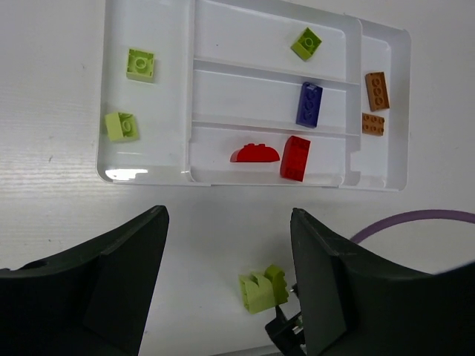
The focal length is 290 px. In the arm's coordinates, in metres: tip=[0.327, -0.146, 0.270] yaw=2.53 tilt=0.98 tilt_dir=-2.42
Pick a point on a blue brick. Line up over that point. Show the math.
Blue brick: pixel (309, 104)
Spot straight below the gripper: (169, 202)
Gap right in the picture: about 0.207 m
Gap up in the picture: about 0.152 m
Picture right, in the arm's axes = (cos(yaw), sin(yaw)) = (cos(2.53), sin(2.53)) = (-0.819, 0.574)
Picture up, in the arm's axes = (-sin(yaw), cos(yaw)) = (-0.574, -0.819)
Move = gap right * picture right + gap up * picture up = 0.207 * (-0.819, 0.574) + 0.152 * (-0.574, -0.819) = (-0.257, -0.006) m
Target = tip + move = (0.327, -0.146) + (-0.257, -0.006) = (0.070, -0.152) m
Distance to move = sqrt((-0.257)^2 + (-0.006)^2) = 0.257 m
Lined up to begin with (within 0.02 m)? 0.257 >= 0.02, so no
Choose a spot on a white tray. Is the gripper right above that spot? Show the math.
White tray: pixel (245, 30)
Spot straight below the gripper: (169, 202)
Gap right in the picture: about 0.101 m
Gap up in the picture: about 0.252 m
Picture right, in the arm's axes = (cos(yaw), sin(yaw)) = (cos(2.53), sin(2.53)) = (-0.819, 0.574)
Picture up, in the arm's axes = (-sin(yaw), cos(yaw)) = (-0.574, -0.819)
Move = gap right * picture right + gap up * picture up = 0.101 * (-0.819, 0.574) + 0.252 * (-0.574, -0.819) = (-0.227, -0.148) m
Target = tip + move = (0.327, -0.146) + (-0.227, -0.148) = (0.100, -0.294) m
Distance to move = sqrt((-0.227)^2 + (-0.148)^2) = 0.271 m
Lined up (within 0.02 m)? 0.271 >= 0.02, so no
